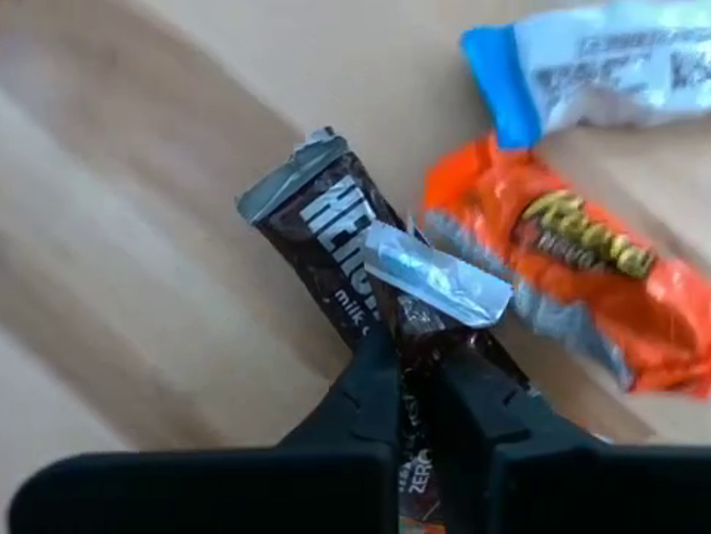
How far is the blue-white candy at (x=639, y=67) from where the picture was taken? about 114 mm
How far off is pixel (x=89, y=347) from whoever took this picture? about 125 mm
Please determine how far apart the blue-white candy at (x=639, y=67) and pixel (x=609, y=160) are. about 24 mm
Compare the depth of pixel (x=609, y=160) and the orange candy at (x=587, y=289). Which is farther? pixel (x=609, y=160)
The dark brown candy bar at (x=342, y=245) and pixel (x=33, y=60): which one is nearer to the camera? the dark brown candy bar at (x=342, y=245)
